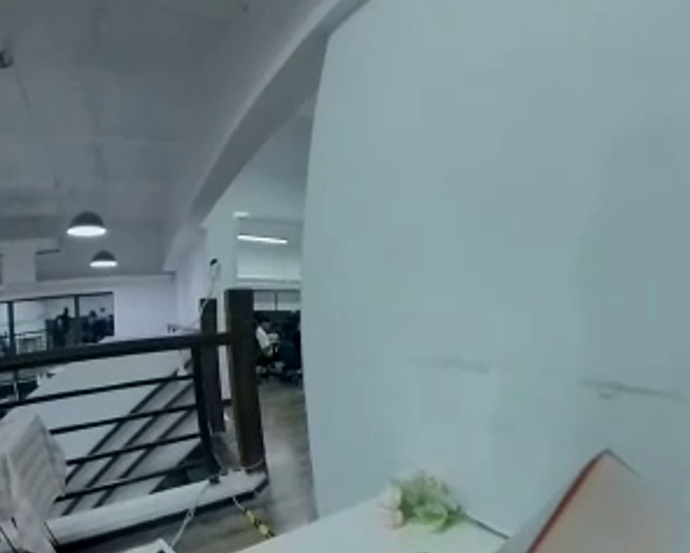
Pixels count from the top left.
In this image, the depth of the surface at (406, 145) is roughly 0.81 m.
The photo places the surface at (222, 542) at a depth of 1.63 m.
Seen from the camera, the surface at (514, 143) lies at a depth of 0.55 m.
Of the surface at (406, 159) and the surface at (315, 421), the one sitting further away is the surface at (315, 421).
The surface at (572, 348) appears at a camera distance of 0.41 m.
